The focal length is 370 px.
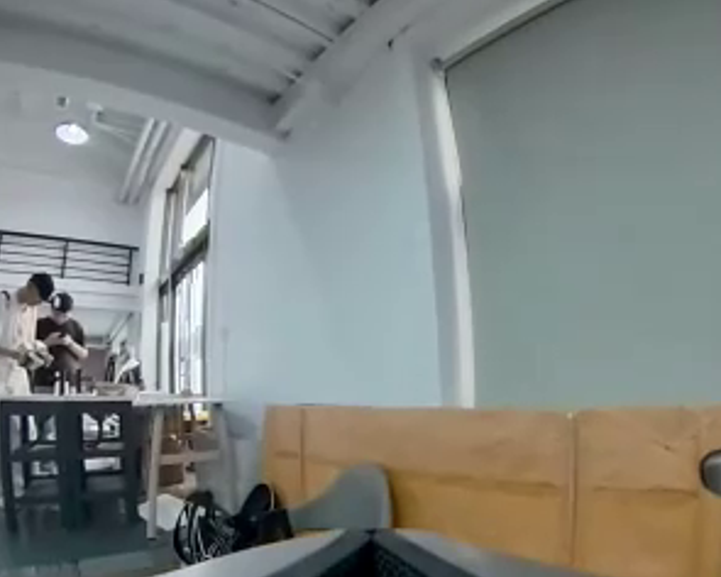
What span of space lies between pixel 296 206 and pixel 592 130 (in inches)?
60.08

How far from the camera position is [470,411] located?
1070 mm

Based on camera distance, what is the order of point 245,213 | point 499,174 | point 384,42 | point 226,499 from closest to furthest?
point 499,174
point 384,42
point 226,499
point 245,213

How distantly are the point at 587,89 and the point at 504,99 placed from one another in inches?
13.48

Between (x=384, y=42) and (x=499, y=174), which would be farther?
(x=384, y=42)

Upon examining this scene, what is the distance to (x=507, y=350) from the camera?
4.114 feet

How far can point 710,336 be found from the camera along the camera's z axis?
788 mm

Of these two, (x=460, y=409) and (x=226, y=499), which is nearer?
(x=460, y=409)

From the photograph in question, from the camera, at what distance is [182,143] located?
526.5 cm

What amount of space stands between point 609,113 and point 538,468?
116.9 cm

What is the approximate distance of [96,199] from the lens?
6.123 meters

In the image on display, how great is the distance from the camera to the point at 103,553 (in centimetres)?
128.4

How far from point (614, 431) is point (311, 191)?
1775mm

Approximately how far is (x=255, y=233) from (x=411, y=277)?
1.471 metres

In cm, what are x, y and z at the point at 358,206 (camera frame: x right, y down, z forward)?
(-1.1, -37.7, 169.1)

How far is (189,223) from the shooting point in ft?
17.567

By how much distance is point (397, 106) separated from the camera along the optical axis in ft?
5.196

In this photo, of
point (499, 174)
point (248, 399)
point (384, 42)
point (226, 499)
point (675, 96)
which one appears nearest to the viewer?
point (675, 96)

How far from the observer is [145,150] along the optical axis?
5499 millimetres

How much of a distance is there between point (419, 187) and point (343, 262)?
19.83 inches

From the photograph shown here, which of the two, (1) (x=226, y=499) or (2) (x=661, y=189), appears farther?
(1) (x=226, y=499)

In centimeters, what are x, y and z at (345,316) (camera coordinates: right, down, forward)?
(-6.6, 12.5, 164.3)

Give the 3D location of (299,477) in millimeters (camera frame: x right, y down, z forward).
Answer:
(-302, 912, 1618)
